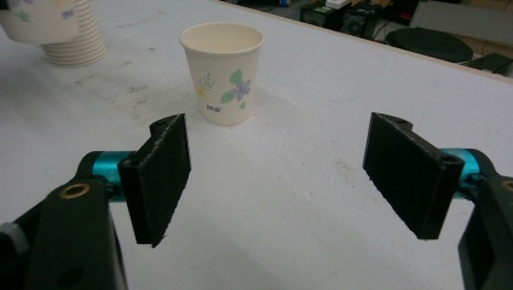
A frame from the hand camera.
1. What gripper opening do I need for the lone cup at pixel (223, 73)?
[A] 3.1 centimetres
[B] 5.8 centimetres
[B]
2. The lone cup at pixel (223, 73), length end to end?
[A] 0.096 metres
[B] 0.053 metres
[A]
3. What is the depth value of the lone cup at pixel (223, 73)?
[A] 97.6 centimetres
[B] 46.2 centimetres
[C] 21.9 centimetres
[C]
